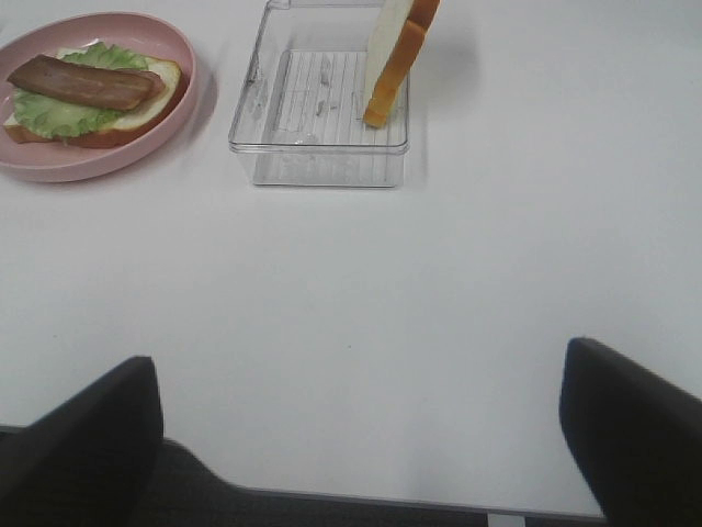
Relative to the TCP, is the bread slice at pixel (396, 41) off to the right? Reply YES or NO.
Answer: YES
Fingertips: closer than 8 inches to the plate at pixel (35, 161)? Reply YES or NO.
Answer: NO
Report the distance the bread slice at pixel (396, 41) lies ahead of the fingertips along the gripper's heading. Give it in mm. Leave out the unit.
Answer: 313
